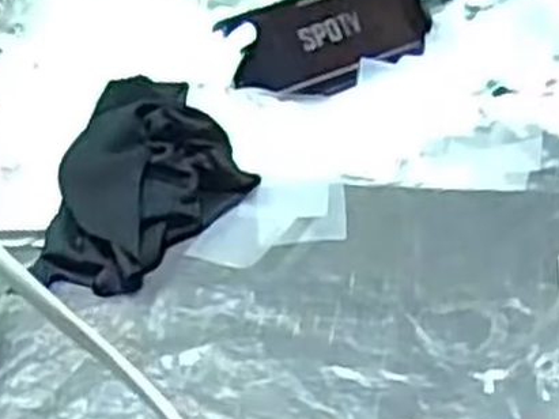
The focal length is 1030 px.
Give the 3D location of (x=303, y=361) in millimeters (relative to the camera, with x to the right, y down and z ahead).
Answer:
(13, 78, 533)

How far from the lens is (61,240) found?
60.2cm

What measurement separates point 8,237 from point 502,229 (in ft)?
0.977

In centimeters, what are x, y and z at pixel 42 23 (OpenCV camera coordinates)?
(-19.1, -15.0, 83.6)

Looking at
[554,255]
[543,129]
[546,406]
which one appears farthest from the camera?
[543,129]

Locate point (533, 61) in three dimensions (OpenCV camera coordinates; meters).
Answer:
(0.181, -0.105, 0.719)

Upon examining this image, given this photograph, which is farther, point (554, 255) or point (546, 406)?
point (554, 255)

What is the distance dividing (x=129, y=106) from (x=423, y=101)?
19.8 cm

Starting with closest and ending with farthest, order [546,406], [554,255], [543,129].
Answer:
[546,406] < [554,255] < [543,129]

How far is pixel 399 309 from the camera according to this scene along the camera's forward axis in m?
0.555

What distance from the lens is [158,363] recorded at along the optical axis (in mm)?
539

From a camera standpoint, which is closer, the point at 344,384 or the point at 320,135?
the point at 344,384

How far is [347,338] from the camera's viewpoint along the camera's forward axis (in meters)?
0.544

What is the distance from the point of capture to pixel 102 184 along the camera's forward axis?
0.620 m

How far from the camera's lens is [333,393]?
51.3cm

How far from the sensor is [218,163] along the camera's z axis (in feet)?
2.098

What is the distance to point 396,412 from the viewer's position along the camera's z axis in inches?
19.55

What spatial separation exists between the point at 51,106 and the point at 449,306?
13.33 inches

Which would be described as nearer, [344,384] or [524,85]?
[344,384]

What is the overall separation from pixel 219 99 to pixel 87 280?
0.564 ft

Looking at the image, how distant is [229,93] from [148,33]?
0.099 m

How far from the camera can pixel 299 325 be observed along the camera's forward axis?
0.556 m

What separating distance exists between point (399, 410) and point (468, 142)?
0.791 ft
